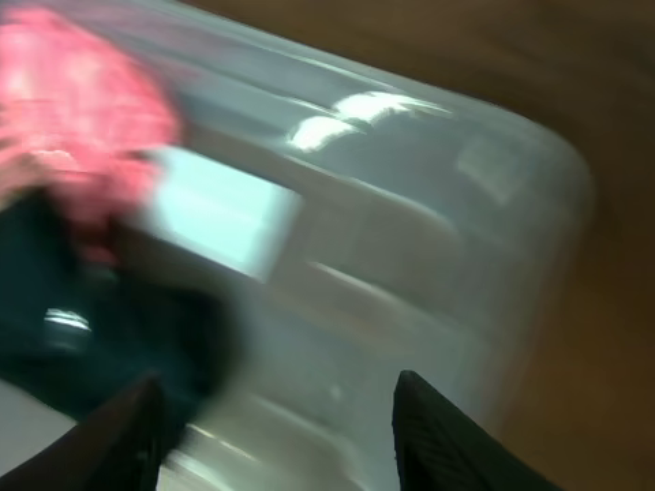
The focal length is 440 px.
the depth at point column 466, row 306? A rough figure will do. roughly 321 mm
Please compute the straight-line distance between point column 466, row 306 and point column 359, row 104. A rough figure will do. roughly 168 mm
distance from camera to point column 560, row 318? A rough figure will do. roughly 318 mm
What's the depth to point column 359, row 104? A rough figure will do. roughly 342 mm
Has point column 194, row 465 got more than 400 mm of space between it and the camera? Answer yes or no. no
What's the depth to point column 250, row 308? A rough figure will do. roughly 323 mm
